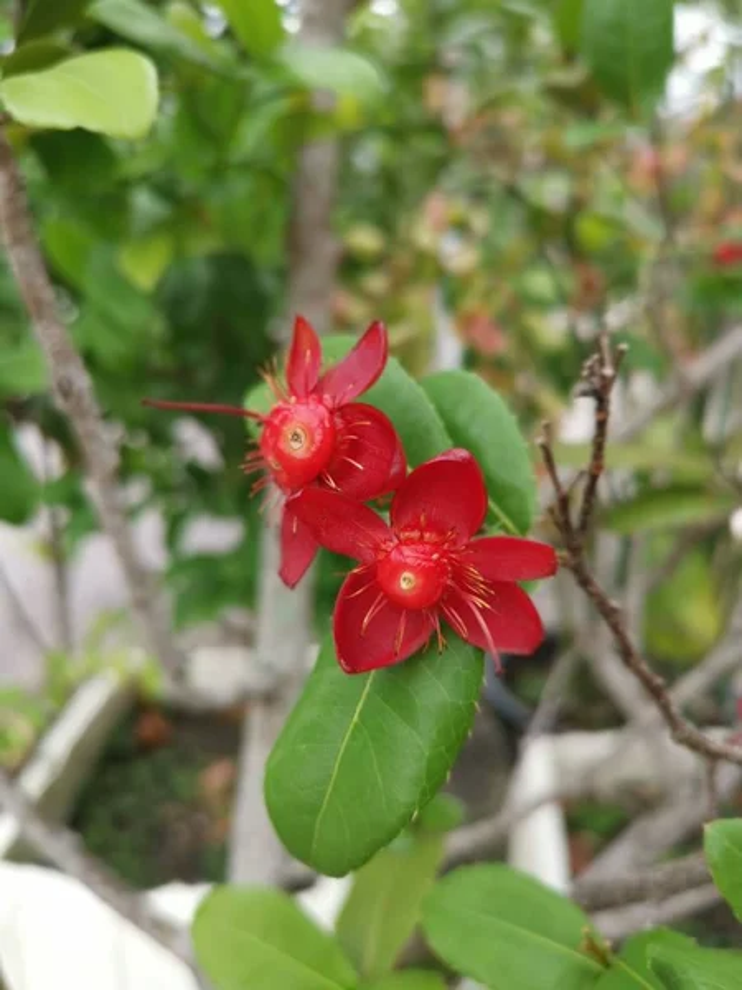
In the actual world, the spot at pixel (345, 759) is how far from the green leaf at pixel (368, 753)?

Somewhere around 0.3 cm.

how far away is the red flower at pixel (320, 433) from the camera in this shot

Roughly 17.4 cm.

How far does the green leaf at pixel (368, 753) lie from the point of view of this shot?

Roughly 17.3 cm from the viewpoint.

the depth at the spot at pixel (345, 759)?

I'd estimate 17.3 cm.

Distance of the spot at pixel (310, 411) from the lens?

The spot at pixel (310, 411) sits about 17.6 cm away.

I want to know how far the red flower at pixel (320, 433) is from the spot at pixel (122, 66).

It's about 6.2 cm.

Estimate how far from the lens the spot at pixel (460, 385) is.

19.7 cm, roughly.

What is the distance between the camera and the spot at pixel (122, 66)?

The spot at pixel (122, 66) sits about 19.0 cm away.

